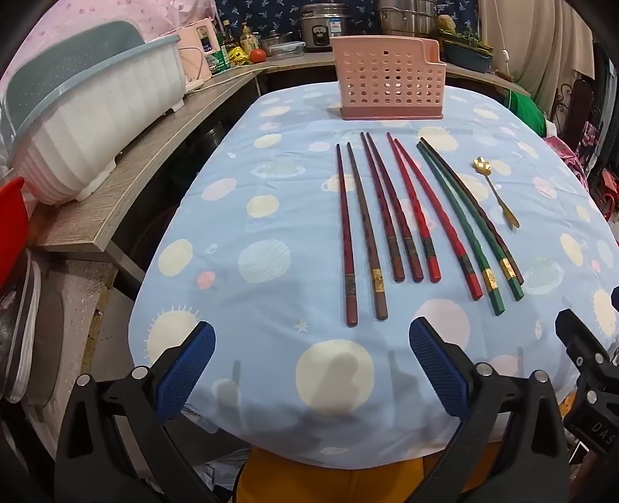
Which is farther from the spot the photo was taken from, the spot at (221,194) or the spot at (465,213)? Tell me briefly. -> It's the spot at (221,194).
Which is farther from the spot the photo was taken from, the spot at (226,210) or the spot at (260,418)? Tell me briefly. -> It's the spot at (226,210).
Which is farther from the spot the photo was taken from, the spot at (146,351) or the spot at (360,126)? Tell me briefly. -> It's the spot at (360,126).
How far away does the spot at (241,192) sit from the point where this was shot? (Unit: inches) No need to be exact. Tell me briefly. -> Its depth is about 11 inches.
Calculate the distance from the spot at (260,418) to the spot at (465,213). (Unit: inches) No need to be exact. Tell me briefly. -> 10 inches
